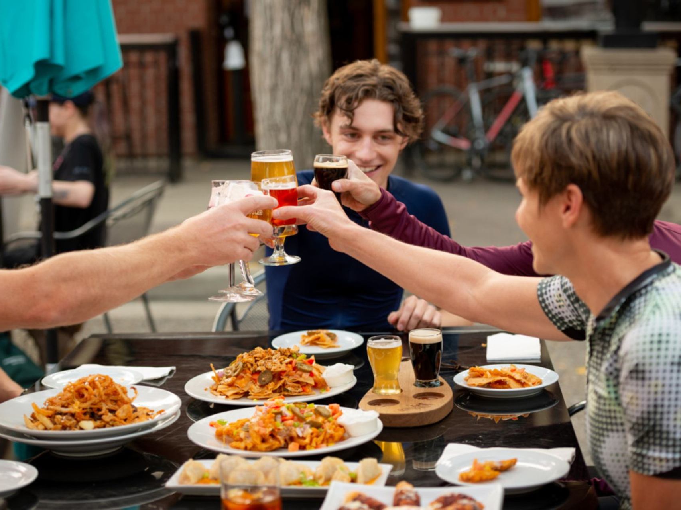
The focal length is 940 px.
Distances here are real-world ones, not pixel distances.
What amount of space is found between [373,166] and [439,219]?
34 cm

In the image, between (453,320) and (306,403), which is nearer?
(306,403)

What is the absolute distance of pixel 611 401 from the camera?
6.08 ft

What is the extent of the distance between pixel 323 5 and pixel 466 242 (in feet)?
7.61

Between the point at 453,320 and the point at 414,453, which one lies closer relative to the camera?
the point at 414,453

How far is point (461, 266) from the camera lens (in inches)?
97.4

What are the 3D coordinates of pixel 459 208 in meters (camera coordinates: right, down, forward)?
(1.22, -0.48, 9.68)

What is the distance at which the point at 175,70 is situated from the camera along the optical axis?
11164mm

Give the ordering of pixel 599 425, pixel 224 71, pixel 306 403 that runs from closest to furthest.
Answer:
pixel 599 425, pixel 306 403, pixel 224 71

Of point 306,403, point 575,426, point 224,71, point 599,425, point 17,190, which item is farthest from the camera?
point 224,71

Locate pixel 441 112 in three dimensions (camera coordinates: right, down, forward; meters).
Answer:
(1.35, -1.90, 12.59)

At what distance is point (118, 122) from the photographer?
1267 centimetres

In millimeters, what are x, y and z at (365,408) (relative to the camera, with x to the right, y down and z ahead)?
(62, 385, 2362)

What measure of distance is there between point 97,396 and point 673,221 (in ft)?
24.1

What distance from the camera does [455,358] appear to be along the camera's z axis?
291cm

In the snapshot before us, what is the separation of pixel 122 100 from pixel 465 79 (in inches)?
178

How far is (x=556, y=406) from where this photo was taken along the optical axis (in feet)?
8.12

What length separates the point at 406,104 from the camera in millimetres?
3701

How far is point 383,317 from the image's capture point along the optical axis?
3.57 metres

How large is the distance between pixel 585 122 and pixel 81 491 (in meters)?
1.28

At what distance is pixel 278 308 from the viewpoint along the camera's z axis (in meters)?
3.56

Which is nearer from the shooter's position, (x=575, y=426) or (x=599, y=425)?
(x=599, y=425)

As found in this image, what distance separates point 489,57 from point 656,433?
33.6ft
